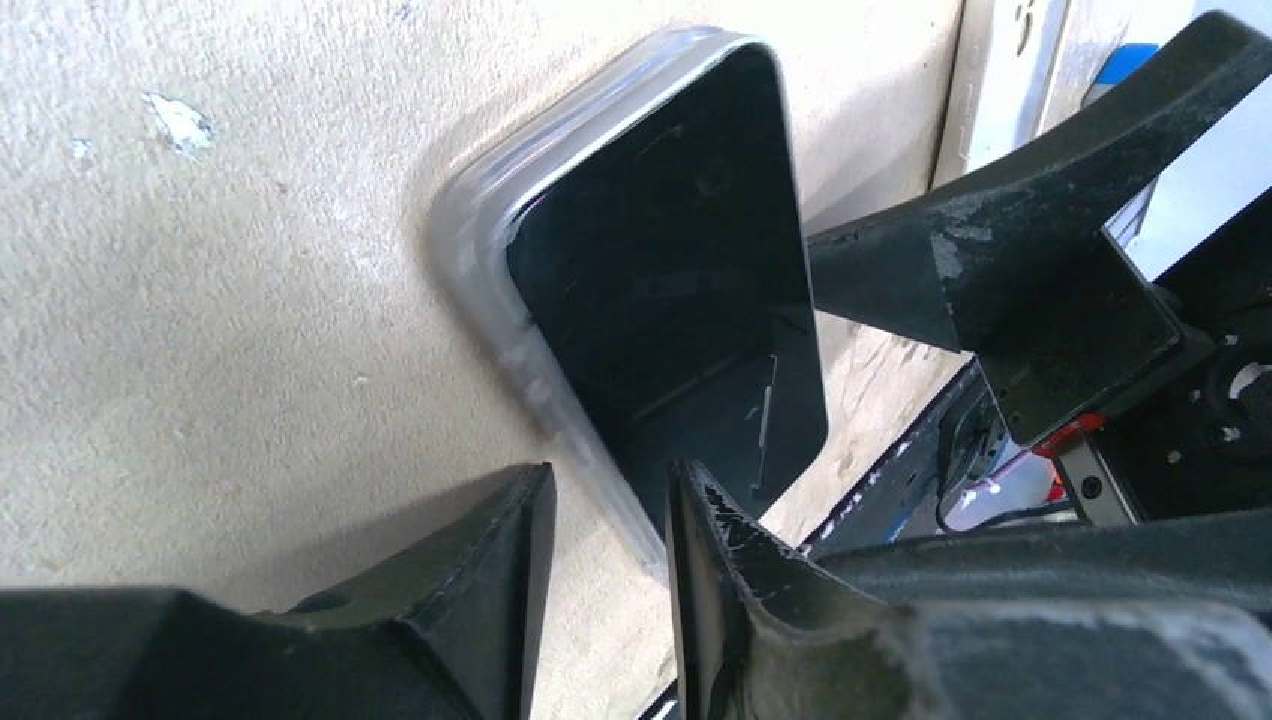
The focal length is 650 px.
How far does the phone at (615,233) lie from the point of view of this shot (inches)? Around 4.6 in.
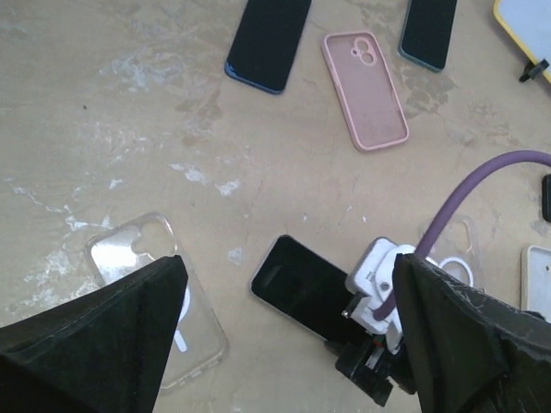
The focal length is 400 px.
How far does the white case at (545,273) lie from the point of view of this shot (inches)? Around 20.6 in.
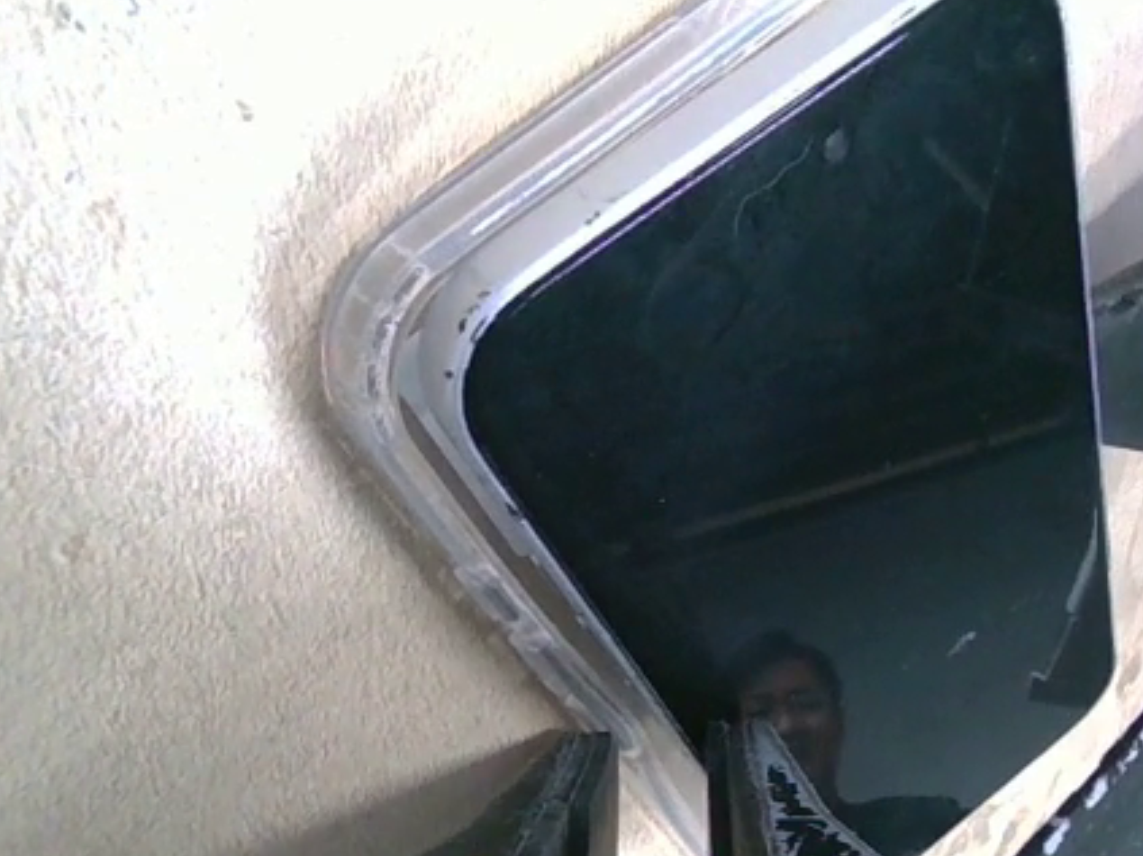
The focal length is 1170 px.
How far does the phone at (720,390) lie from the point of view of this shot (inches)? Around 4.5 in.
